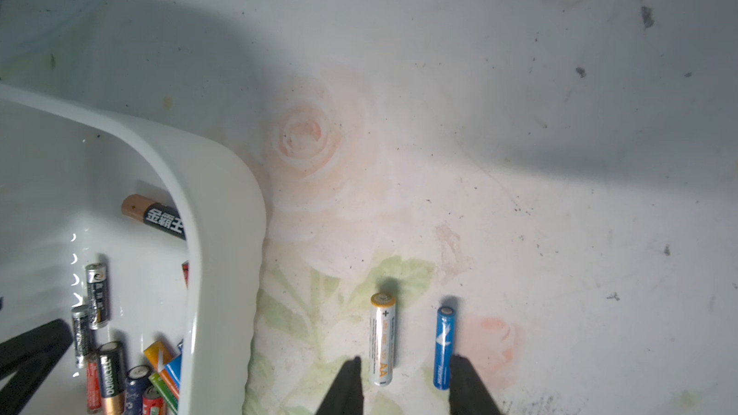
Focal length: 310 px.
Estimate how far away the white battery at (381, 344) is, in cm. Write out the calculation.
True size ~ 5.1 cm
Endpoints: (381, 385), (383, 292)
Size in pixels = sqrt((383 - 381)**2 + (385 - 292)**2) = 93 px
Depth = focal length * true size / size in pixels = 310 * 5.1 / 93 = 17.0 cm
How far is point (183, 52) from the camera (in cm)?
18.3
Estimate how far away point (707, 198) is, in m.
0.147
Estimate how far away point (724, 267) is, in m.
0.150
